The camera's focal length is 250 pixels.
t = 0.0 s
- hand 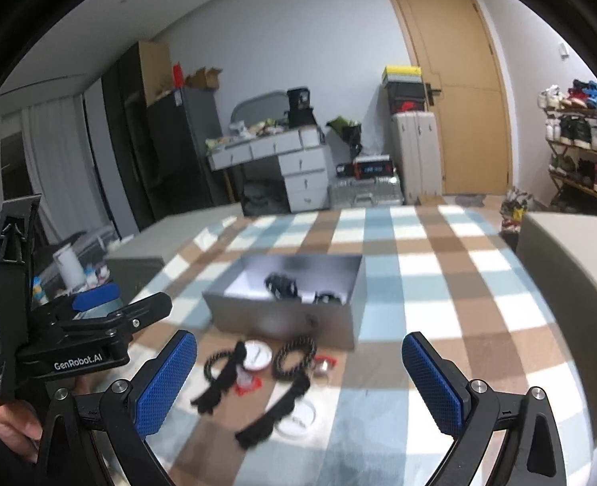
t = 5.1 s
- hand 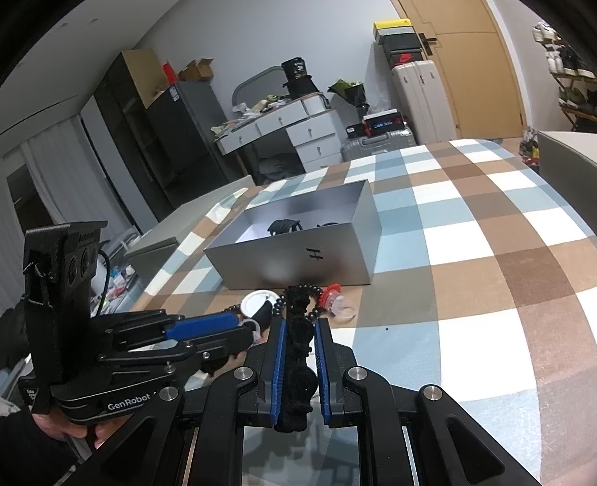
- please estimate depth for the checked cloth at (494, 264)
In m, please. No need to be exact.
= 0.16
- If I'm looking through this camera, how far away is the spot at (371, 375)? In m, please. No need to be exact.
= 0.07
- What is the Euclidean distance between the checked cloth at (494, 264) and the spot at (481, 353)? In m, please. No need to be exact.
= 0.09
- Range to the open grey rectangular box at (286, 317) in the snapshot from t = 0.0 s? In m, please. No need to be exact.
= 0.25
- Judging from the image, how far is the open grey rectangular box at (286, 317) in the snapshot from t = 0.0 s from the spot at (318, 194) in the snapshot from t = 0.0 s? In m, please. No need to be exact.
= 1.66
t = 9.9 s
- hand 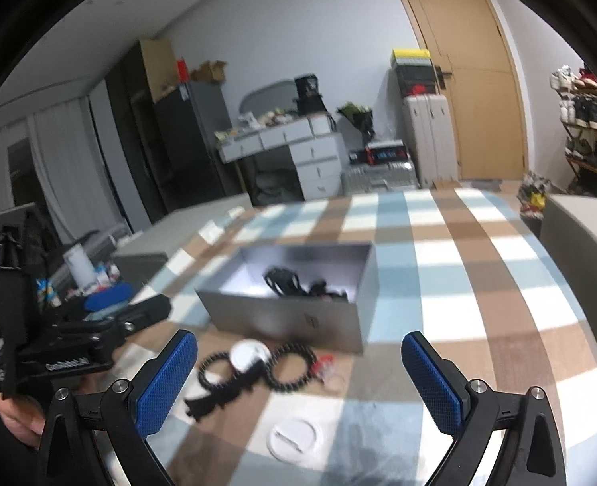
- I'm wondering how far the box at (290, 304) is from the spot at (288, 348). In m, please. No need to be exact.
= 0.05
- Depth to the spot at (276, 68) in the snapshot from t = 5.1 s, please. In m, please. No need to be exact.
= 1.75
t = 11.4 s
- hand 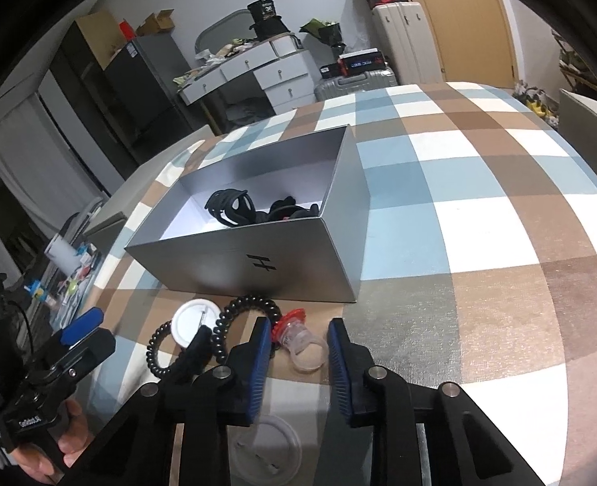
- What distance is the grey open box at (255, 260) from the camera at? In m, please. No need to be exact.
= 0.13
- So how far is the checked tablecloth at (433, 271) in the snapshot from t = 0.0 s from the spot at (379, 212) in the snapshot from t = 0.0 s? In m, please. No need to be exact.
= 0.29
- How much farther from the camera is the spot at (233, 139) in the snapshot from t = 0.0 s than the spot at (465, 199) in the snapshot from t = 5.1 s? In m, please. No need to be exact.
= 1.58
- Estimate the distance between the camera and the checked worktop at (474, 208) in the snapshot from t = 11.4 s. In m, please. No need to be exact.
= 0.14
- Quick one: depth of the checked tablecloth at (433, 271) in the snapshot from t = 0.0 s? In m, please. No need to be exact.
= 0.33
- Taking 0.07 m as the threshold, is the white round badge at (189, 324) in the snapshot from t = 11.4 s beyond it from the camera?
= yes
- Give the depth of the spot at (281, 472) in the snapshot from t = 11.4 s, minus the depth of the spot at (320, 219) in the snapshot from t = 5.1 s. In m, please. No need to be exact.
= -0.23
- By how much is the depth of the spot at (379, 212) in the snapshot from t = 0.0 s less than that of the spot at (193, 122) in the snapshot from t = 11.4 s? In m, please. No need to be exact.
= 1.13
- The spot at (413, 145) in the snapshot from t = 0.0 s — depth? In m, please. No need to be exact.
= 1.43
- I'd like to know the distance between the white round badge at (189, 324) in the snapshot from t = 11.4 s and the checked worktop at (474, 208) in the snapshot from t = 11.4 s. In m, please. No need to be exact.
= 0.22
